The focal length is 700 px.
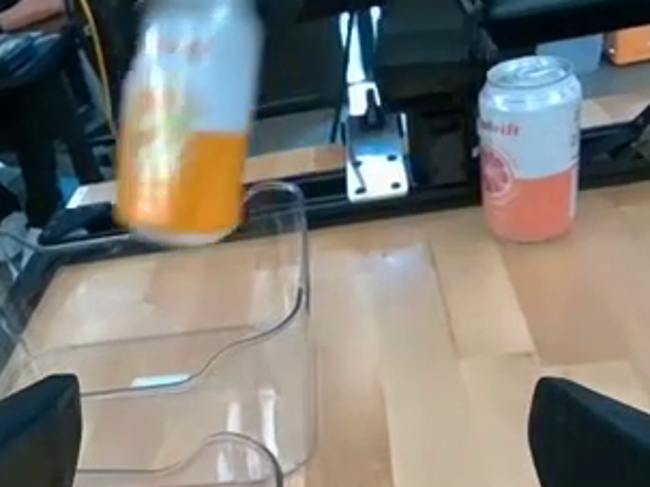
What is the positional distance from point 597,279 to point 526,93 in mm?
134

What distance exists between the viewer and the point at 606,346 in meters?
0.440

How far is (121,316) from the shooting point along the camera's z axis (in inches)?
21.51

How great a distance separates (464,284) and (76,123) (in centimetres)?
197.4

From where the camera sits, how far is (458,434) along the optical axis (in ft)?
1.296

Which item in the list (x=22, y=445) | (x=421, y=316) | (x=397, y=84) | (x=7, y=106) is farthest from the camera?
(x=7, y=106)

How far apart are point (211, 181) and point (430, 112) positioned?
292 millimetres

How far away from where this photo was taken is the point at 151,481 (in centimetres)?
39.1

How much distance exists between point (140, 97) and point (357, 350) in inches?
9.01

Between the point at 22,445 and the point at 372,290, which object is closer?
the point at 22,445

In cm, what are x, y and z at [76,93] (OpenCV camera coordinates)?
(-81.4, -49.2, 221.1)

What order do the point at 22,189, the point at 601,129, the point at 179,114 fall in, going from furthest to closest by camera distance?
the point at 22,189 > the point at 601,129 > the point at 179,114

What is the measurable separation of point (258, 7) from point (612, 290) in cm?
30.0

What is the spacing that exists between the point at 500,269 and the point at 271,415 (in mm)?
206

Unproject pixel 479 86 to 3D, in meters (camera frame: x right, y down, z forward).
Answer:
(0.115, -0.119, 0.564)

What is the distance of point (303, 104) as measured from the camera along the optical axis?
10.229 ft

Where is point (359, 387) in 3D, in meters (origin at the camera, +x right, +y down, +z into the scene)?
(0.020, 0.090, 0.438)

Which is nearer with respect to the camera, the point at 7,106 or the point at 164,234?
the point at 164,234

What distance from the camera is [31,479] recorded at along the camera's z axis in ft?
0.270

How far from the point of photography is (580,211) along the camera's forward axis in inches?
22.68

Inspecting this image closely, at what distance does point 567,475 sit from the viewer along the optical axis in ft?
0.320

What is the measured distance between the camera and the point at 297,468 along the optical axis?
1.276 feet

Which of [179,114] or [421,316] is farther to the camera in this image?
[421,316]
